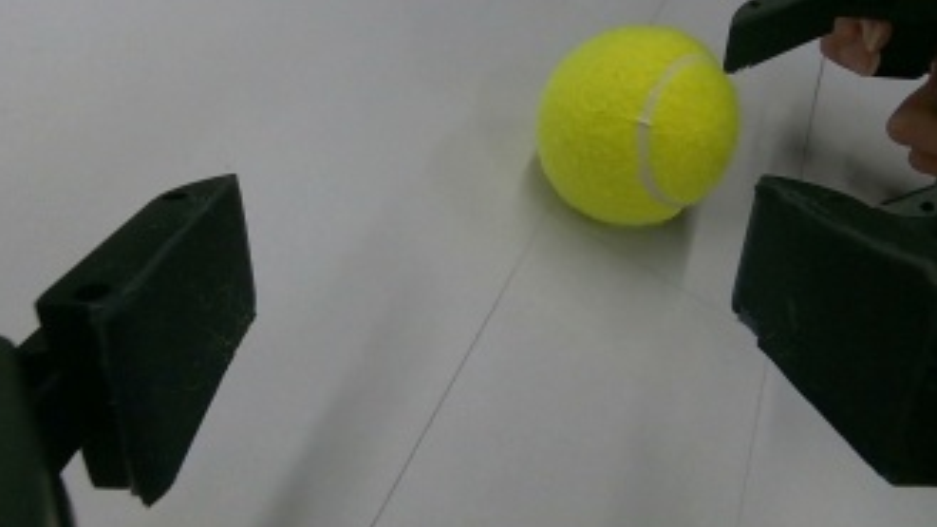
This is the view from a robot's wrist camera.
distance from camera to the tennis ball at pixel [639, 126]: 7.2 inches
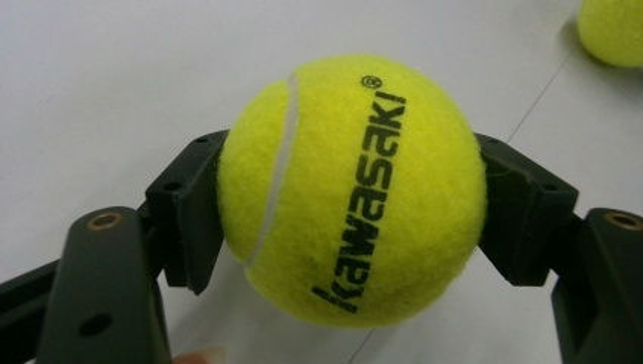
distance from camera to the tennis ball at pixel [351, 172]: 2.6 inches
